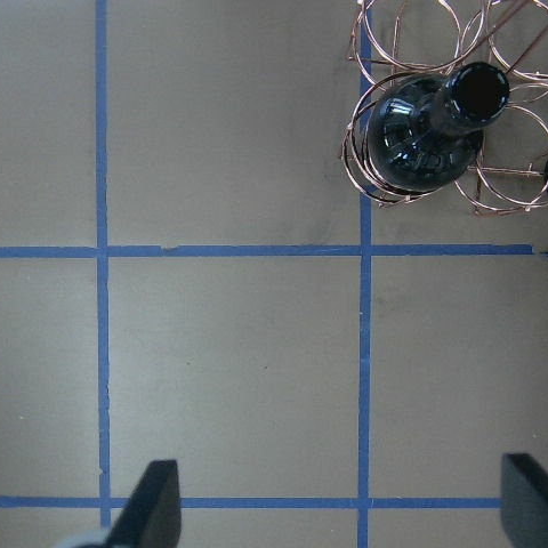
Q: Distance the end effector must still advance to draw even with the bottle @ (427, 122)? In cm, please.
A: Roughly 14 cm
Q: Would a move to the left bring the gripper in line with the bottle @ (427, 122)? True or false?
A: False
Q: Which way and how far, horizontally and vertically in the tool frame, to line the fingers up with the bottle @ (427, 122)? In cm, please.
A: 6 cm to the right; 12 cm up
